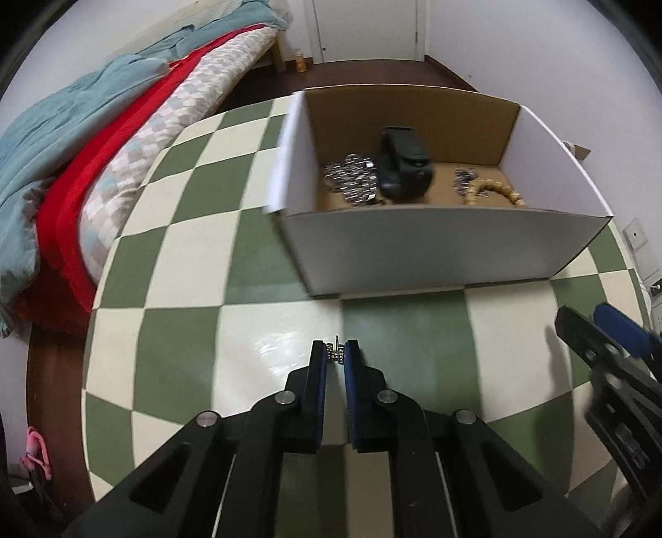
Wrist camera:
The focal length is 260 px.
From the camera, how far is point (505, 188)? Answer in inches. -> It's roughly 6 in from the lens.
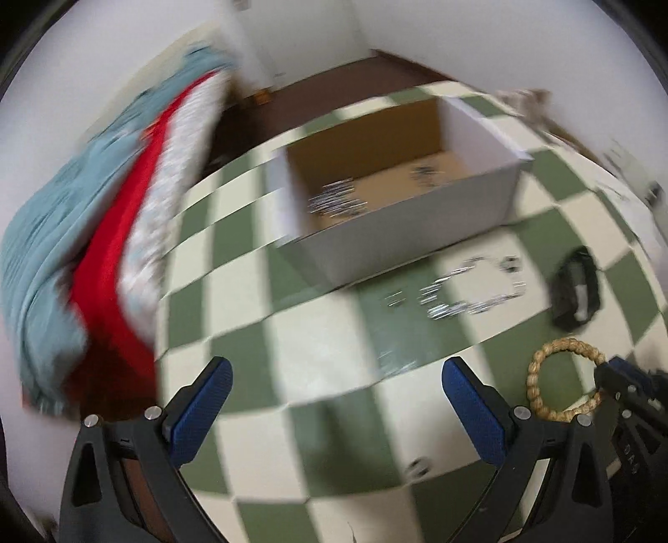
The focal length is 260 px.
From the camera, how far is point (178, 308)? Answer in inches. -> It's roughly 10 in from the lens.
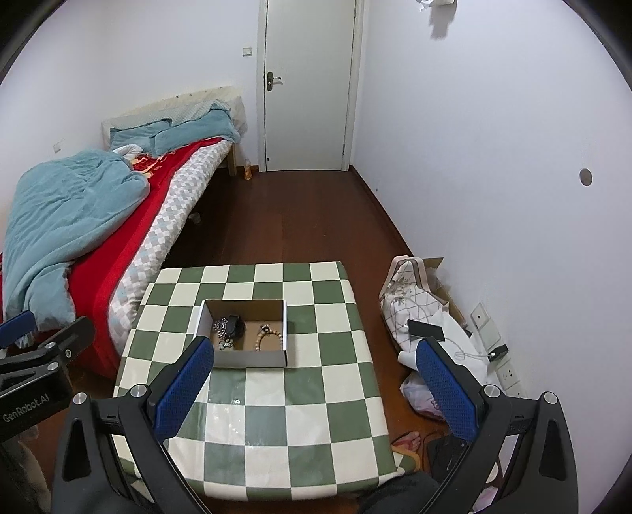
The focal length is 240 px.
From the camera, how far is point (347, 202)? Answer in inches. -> It's roughly 74 in from the lens.
